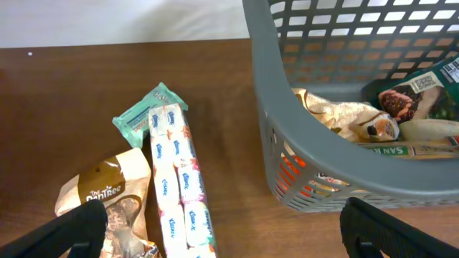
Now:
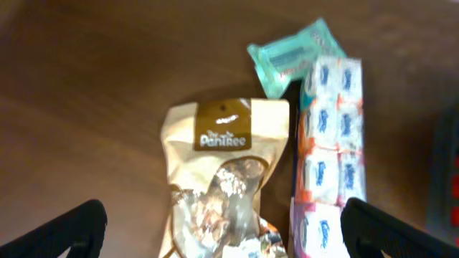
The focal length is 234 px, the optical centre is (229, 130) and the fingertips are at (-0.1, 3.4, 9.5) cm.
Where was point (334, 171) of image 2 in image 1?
[175, 181]
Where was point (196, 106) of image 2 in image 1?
[78, 176]
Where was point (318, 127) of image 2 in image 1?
[156, 156]
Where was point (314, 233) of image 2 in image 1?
[166, 230]
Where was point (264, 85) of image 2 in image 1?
[130, 141]
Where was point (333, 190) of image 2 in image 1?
[175, 195]
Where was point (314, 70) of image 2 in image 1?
[148, 120]
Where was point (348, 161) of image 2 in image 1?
[183, 171]
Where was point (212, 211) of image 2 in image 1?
[105, 252]
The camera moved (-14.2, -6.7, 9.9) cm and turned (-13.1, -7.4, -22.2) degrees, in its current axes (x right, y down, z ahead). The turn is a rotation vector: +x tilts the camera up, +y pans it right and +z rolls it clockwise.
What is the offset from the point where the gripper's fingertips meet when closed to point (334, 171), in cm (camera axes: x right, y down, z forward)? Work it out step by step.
In image 1: (175, 181)
Lens distortion: small
Without the rotation = (175, 181) rotated by (13.1, 7.4, 22.2) degrees = (201, 110)
Disparity in x = 201 - 334 = -133 px
Pixels from centre = 201 - 229 = -28 px
Depth = (focal length * move right - pixels from centre * move ahead) / disparity = (234 * (-14.2) - (-28) * 9.9) / (-133) = (-3322.8 - (-277.2)) / (-133) = -3045.6 / (-133) = 22.9 cm
Right of the camera ~ 10.4 cm
Down from the camera ~ 4.1 cm
Offset = (right, down, depth) - fingertips = (10.4, 4.1, 22.9) - (-0.1, 3.4, 9.5) = (10.5, 0.7, 13.4) cm
Between the fingers? no
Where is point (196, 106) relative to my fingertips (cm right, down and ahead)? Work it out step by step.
In image 1: (78, 176)
Lens distortion: small
Without the rotation = (78, 176) rotated by (13.1, 7.4, 22.2) degrees = (120, 71)
Disparity in x = 120 - 196 = -76 px
Pixels from centre = 120 - 229 = -109 px
Depth = (focal length * move right - pixels from centre * move ahead) / disparity = (234 * (-14.2) - (-109) * 9.9) / (-76) = (-3322.8 - (-1079.1)) / (-76) = -2243.7 / (-76) = 29.5 cm
Right of the camera = (x - centre x) * depth / focal length = (196 - 229) * 29.5 / 234 = -4.2 cm
Down from the camera = (y - centre y) * depth / focal length = (106 - 130) * 29.5 / 234 = -3.0 cm
Offset = (right, down, depth) - fingertips = (-4.2, -3.0, 29.5) - (-0.1, 3.4, 9.5) = (-4.1, -6.4, 20.0) cm
Between the fingers? no
